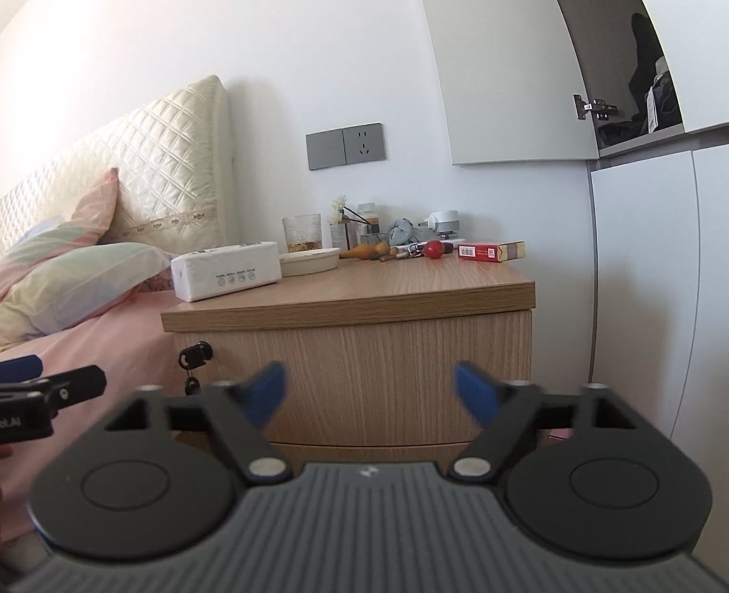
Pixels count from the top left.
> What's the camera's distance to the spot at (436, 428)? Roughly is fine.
Its depth is about 13 in.
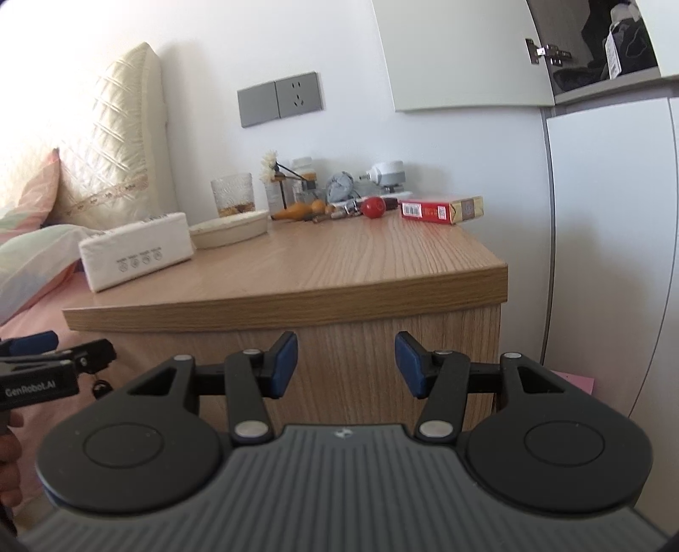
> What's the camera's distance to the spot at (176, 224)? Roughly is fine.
Its depth is about 13 in.
